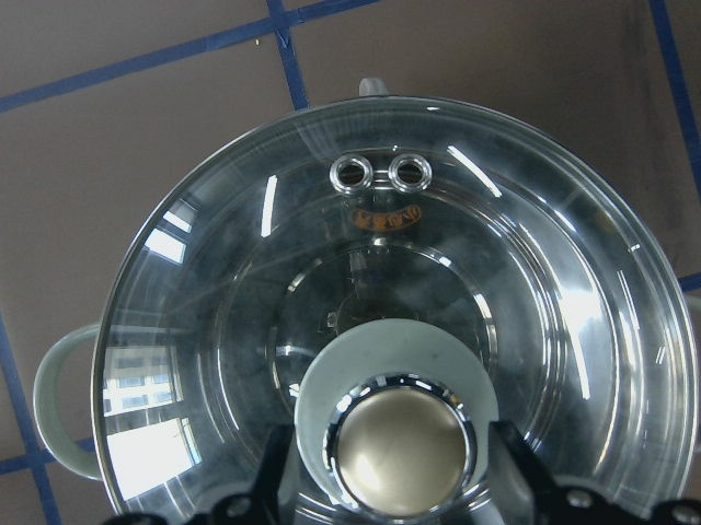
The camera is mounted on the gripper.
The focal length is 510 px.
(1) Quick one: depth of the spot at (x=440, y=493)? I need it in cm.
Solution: About 14.1 cm.
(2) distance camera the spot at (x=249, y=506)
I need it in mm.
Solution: About 107 mm.
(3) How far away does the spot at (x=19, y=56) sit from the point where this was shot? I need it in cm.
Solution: About 33.2 cm.
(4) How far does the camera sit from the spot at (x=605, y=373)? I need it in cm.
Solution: About 21.4 cm.
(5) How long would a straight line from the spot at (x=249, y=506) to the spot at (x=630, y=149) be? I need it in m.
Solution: About 0.323 m.
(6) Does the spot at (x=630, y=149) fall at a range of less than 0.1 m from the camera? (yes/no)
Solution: No.
